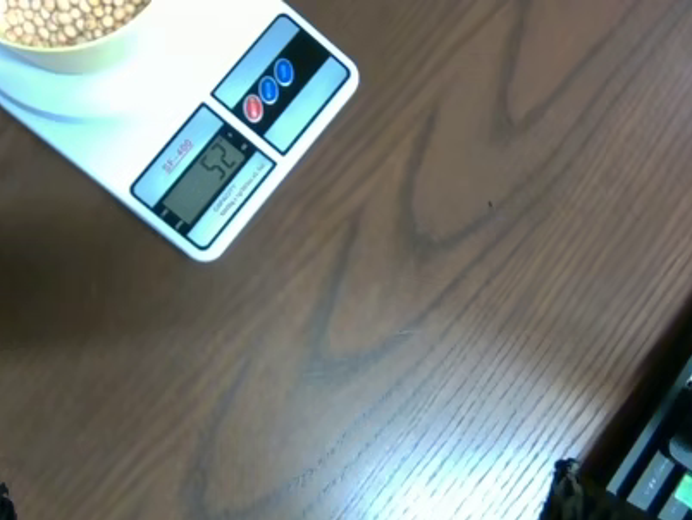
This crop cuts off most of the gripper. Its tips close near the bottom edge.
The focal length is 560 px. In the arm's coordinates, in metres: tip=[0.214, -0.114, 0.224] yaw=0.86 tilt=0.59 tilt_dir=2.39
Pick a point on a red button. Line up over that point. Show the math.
Red button: pixel (253, 105)
Where the gripper would land: (264, 421)
Gap right in the picture ~ -0.010 m
Gap up in the picture ~ 0.182 m
Picture right, in the arm's axes = (cos(yaw), sin(yaw)) = (cos(0.86), sin(0.86)) = (0.652, 0.758)
Picture up, in the arm's axes = (-sin(yaw), cos(yaw)) = (-0.758, 0.652)
Move = gap right * picture right + gap up * picture up = -0.010 * (0.652, 0.758) + 0.182 * (-0.758, 0.652) = (-0.144, 0.111) m
Target = tip + move = (0.214, -0.114) + (-0.144, 0.111) = (0.070, -0.003) m
Distance to move = sqrt((-0.144)**2 + 0.111**2) = 0.182 m
Lined up before the move (within 0.02 m)? 0.182 >= 0.02, so no
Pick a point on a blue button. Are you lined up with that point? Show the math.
Blue button: pixel (284, 69)
Where the gripper would land: (264, 421)
Gap right in the picture ~ 0.008 m
Gap up in the picture ~ 0.205 m
Picture right, in the arm's axes = (cos(yaw), sin(yaw)) = (cos(0.86), sin(0.86)) = (0.652, 0.758)
Picture up, in the arm's axes = (-sin(yaw), cos(yaw)) = (-0.758, 0.652)
Move = gap right * picture right + gap up * picture up = 0.008 * (0.652, 0.758) + 0.205 * (-0.758, 0.652) = (-0.150, 0.140) m
Target = tip + move = (0.214, -0.114) + (-0.150, 0.140) = (0.064, 0.026) m
Distance to move = sqrt((-0.150)**2 + 0.140**2) = 0.205 m
Lined up (within 0.02 m)? 0.205 >= 0.02, so no
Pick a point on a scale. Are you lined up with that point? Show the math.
Scale: pixel (190, 123)
Where the gripper would land: (264, 421)
Gap right in the picture ~ -0.046 m
Gap up in the picture ~ 0.169 m
Picture right, in the arm's axes = (cos(yaw), sin(yaw)) = (cos(0.86), sin(0.86)) = (0.652, 0.758)
Picture up, in the arm's axes = (-sin(yaw), cos(yaw)) = (-0.758, 0.652)
Move = gap right * picture right + gap up * picture up = -0.046 * (0.652, 0.758) + 0.169 * (-0.758, 0.652) = (-0.158, 0.075) m
Target = tip + move = (0.214, -0.114) + (-0.158, 0.075) = (0.056, -0.039) m
Distance to move = sqrt((-0.158)**2 + 0.075**2) = 0.175 m
Lined up (within 0.02 m)? 0.175 >= 0.02, so no
